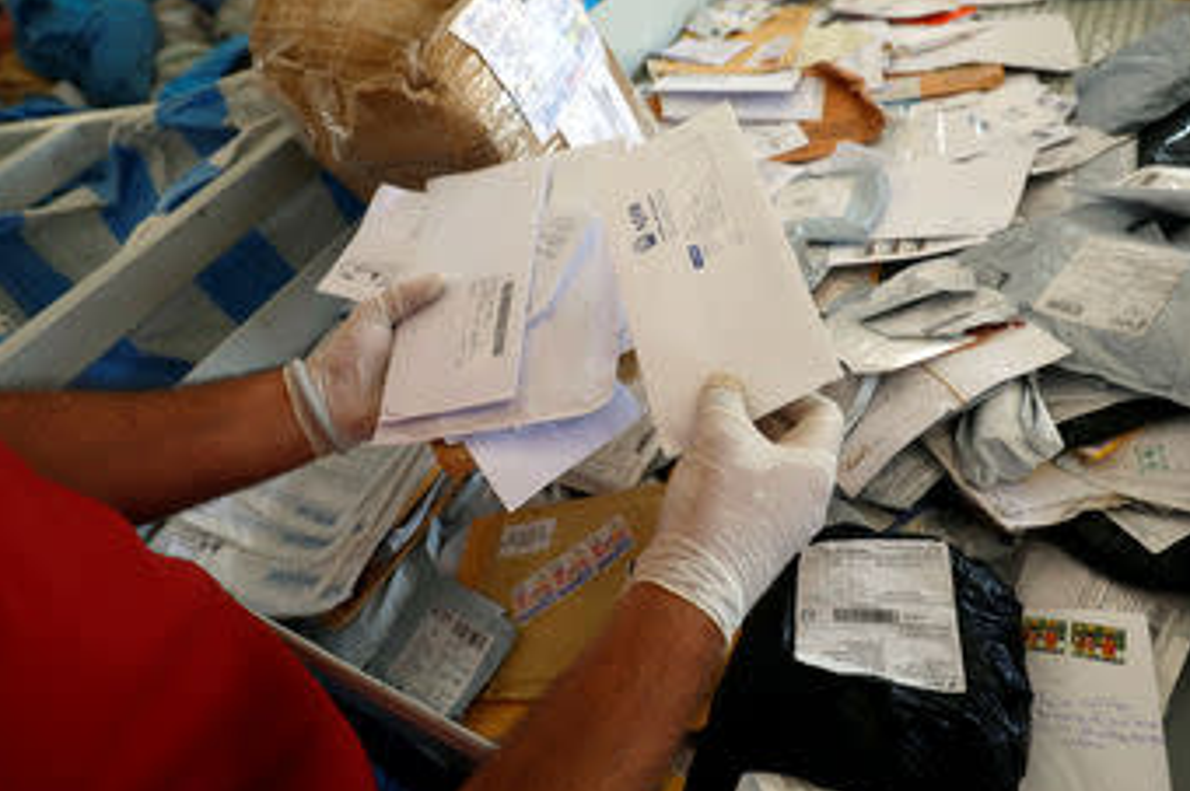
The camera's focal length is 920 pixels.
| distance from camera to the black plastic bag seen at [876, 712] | 611 millimetres |
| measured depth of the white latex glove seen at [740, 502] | 607 millimetres |
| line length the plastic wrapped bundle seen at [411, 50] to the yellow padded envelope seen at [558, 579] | 483 millimetres |
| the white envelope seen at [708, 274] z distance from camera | 683 millimetres |
